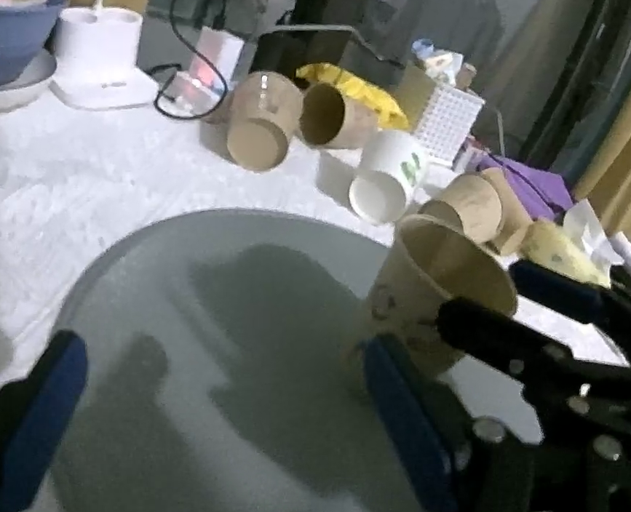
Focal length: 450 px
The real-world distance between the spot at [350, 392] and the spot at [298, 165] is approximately 0.263 m.
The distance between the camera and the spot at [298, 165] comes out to 0.434 m.
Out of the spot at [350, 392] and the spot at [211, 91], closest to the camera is the spot at [350, 392].
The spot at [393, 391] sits 0.102 m from the camera.
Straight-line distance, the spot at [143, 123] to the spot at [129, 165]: 0.086 m.
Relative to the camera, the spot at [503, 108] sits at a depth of 1.060 m.
